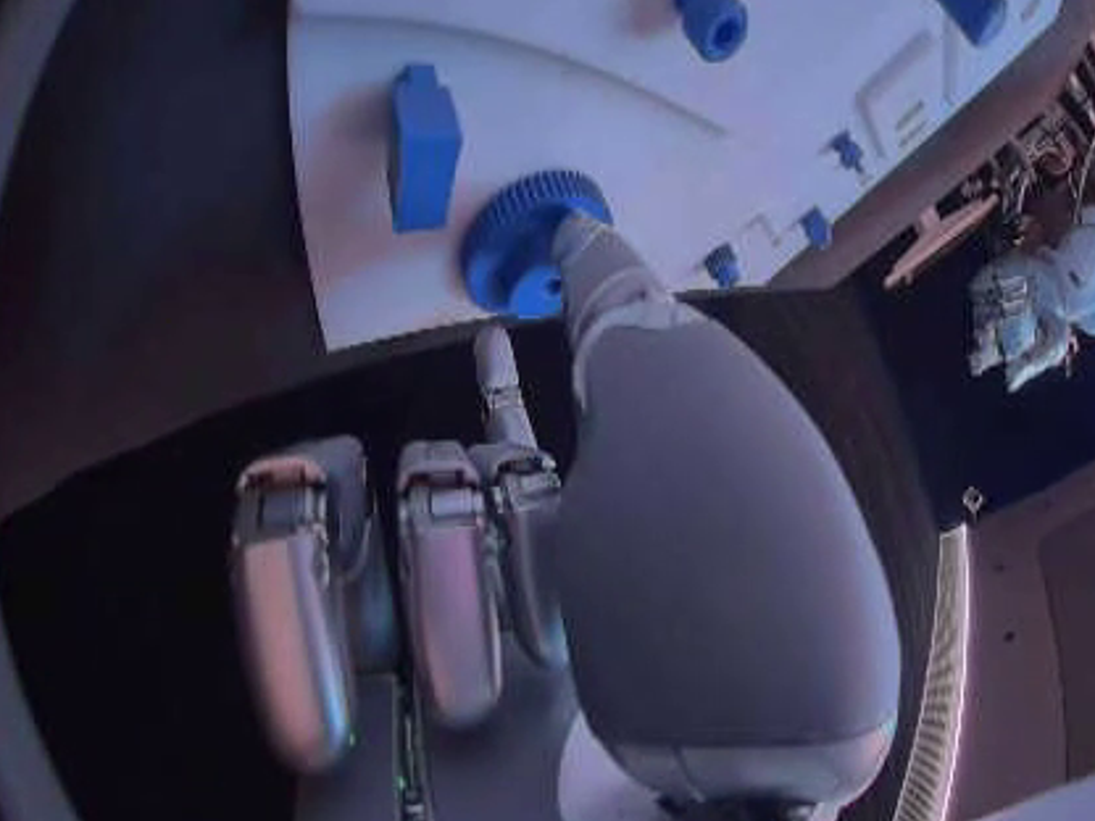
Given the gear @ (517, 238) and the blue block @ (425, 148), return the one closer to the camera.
The blue block, I think.
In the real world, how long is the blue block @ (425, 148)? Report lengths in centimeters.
Around 3.3 cm long.
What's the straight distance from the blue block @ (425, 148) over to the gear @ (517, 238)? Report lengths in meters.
It comes to 0.059 m.
